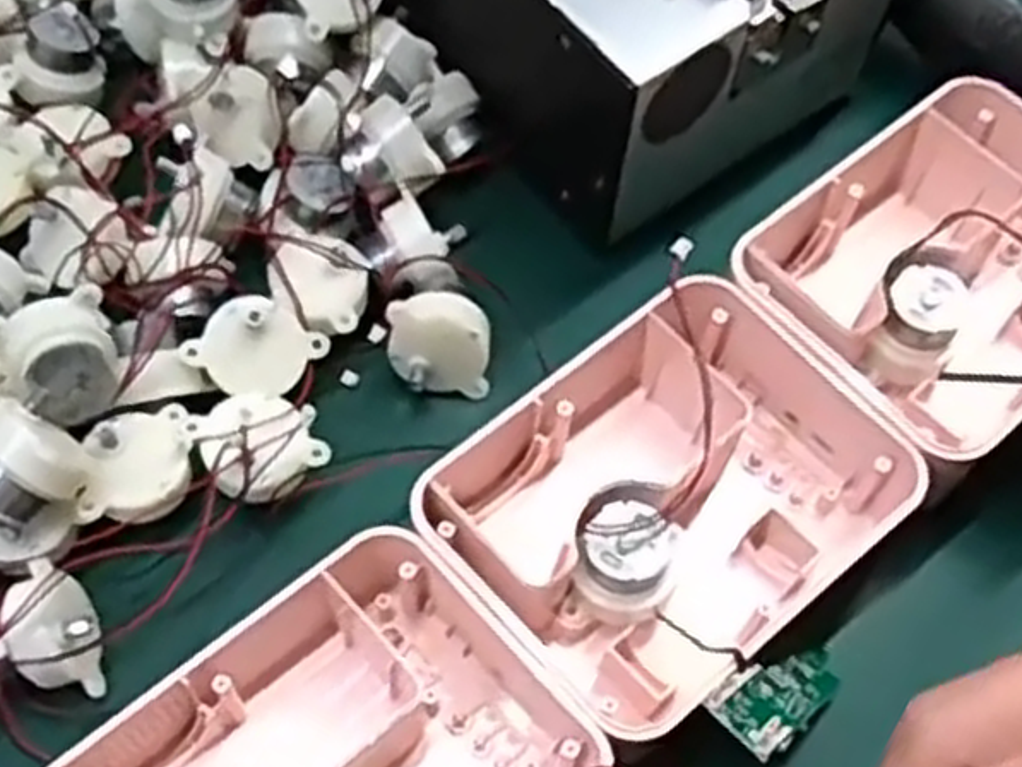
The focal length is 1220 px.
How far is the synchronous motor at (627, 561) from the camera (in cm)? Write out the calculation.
Endpoints: (624, 481), (624, 624)
Actual size ≈ 4.1 cm
Apparent size = 624 - 481 = 143 px
Depth = focal length · actual size / apparent size = 1220 · 4.1 / 143 = 35.0 cm
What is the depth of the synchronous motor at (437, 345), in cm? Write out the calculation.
Endpoints: (437, 290), (437, 394)
Actual size ≈ 3.3 cm
Apparent size = 394 - 290 = 104 px
Depth = focal length · actual size / apparent size = 1220 · 3.3 / 104 = 38.7 cm
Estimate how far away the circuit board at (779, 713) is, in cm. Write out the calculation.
Endpoints: (734, 738), (825, 652)
Actual size ≈ 3.4 cm
Apparent size = √((825 - 734)² + (738 - 652)²) = 125 px
Depth = focal length · actual size / apparent size = 1220 · 3.4 / 125 = 33.2 cm
